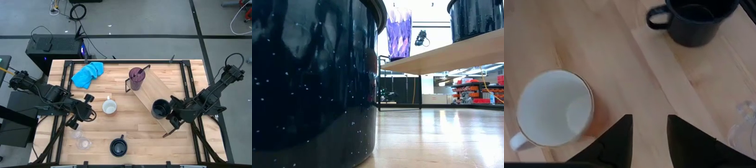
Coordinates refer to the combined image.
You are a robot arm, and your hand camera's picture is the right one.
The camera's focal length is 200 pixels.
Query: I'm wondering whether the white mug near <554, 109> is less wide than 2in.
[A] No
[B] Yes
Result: A
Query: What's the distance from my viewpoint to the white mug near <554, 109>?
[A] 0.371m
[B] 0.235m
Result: B
